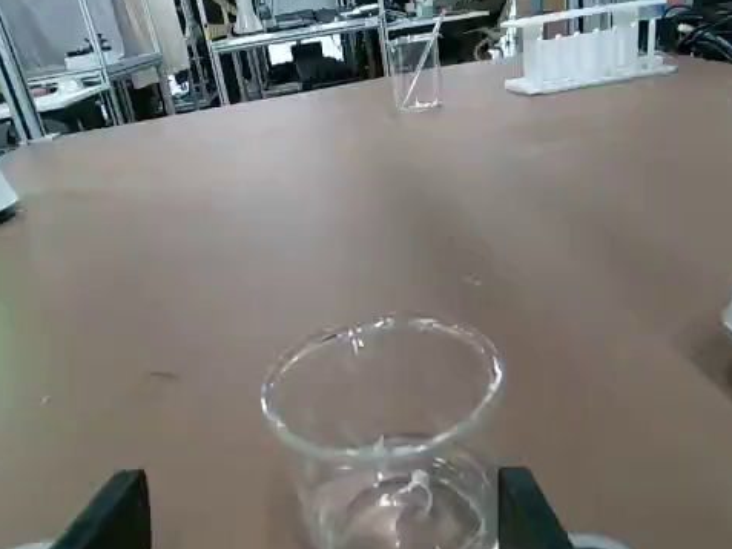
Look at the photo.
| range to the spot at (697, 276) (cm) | 31 |
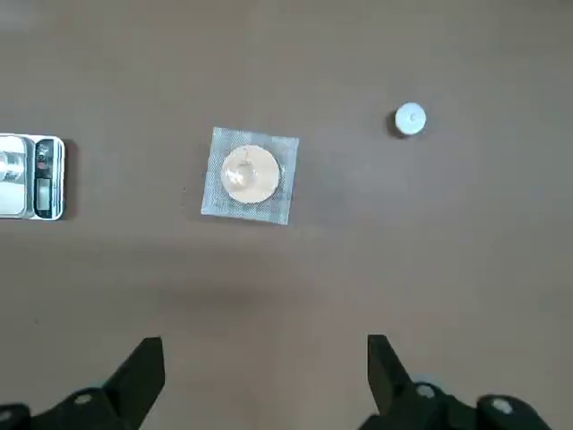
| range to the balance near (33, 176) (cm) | 61 |
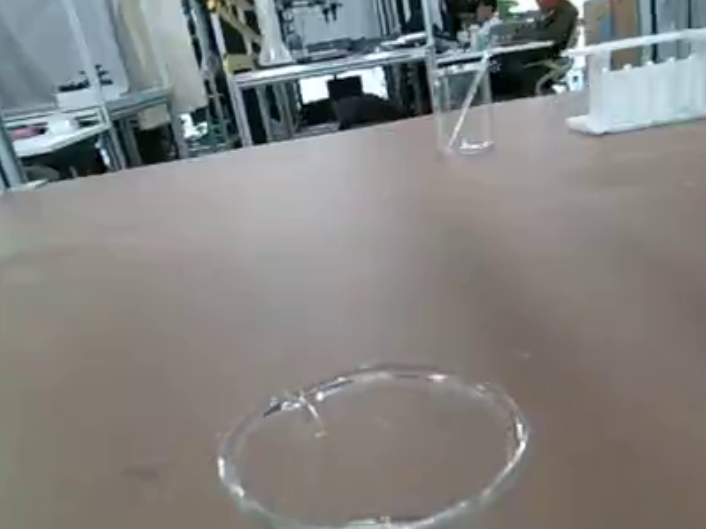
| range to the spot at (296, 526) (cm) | 14 |
